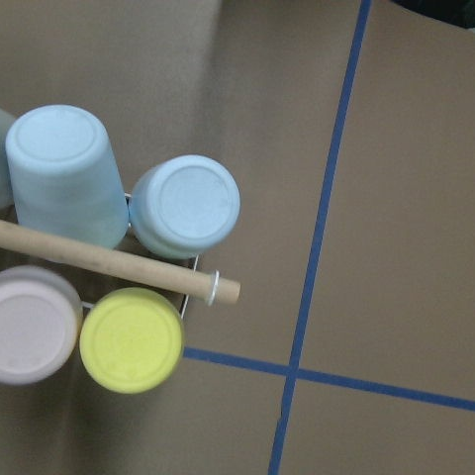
### The pale blue IKEA cup at pixel (x=185, y=200) less wide than 0.035 metres?
(a) Yes
(b) No
(b) No

### From this vantage point, how far off is the pale blue IKEA cup at pixel (x=185, y=200)?
(a) 0.438 metres
(b) 0.283 metres
(b) 0.283 metres

